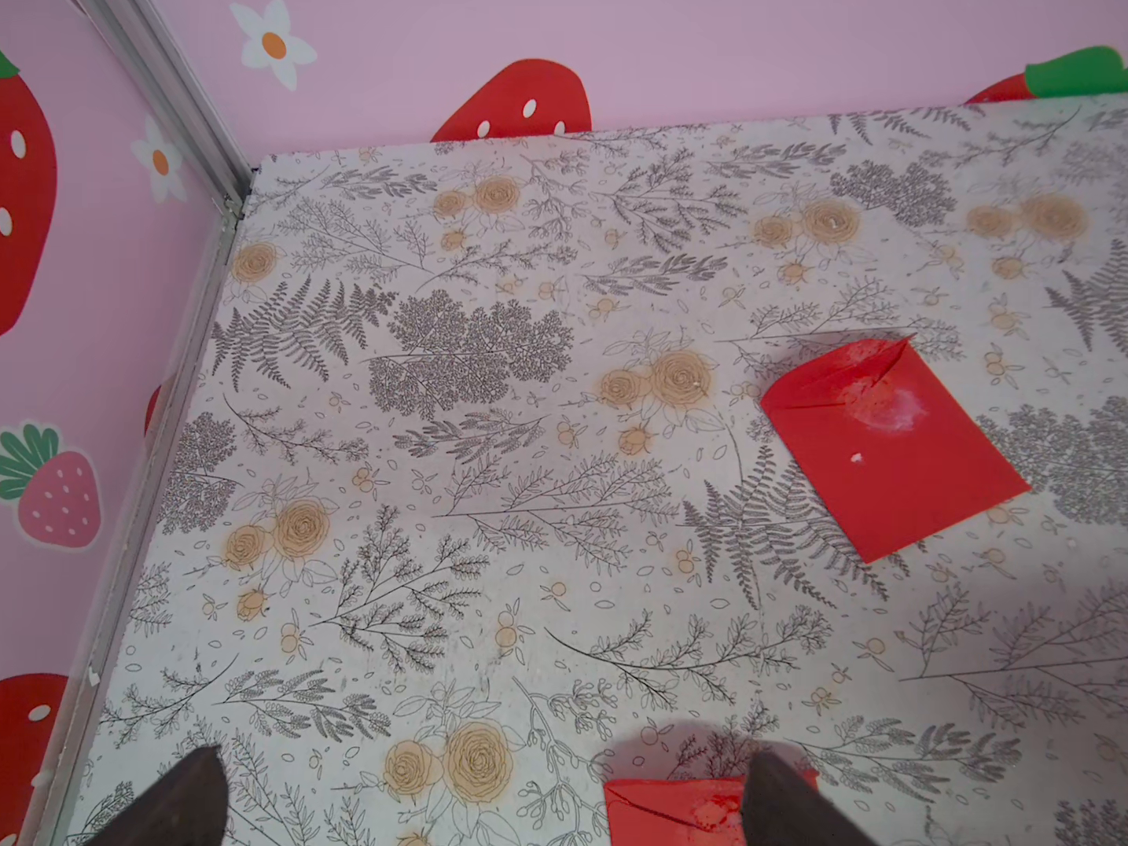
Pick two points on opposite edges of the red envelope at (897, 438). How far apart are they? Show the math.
Actual size ≈ 10.2 cm
Edge pixels: (817, 491), (955, 401)
Apparent size = √((955 - 817)² + (491 - 401)²) = 165 px
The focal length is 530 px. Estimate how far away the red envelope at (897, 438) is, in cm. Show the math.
Distance = focal length · actual size / apparent size = 530 · 10.2 / 165 = 32.8 cm
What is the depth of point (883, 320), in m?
0.348
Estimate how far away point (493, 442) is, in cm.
35.4
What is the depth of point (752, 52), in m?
0.389
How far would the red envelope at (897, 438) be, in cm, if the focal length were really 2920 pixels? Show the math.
Distance = focal length · actual size / apparent size = 2920 · 10.2 / 165 = 180.5 cm
